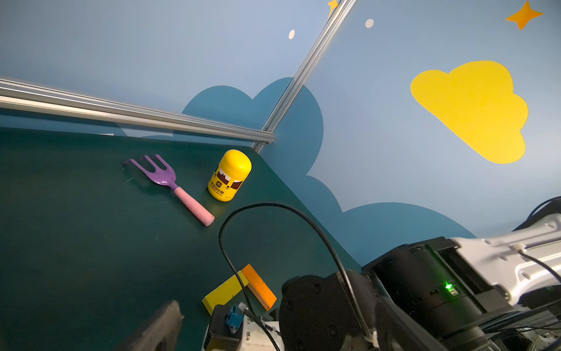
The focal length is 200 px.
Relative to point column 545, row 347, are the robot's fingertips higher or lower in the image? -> Higher
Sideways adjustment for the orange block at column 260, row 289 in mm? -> 33 mm to the left
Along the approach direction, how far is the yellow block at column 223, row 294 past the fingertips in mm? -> 152 mm
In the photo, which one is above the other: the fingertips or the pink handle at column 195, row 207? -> The pink handle at column 195, row 207
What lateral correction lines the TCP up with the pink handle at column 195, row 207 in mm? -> 166 mm to the left
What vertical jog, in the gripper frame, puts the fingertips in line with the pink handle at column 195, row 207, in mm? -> 127 mm down
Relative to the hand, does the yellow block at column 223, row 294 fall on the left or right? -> Left
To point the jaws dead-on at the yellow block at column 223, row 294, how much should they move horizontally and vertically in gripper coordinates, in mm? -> 89 mm to the left; 205 mm down
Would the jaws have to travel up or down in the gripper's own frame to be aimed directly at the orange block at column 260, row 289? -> Down
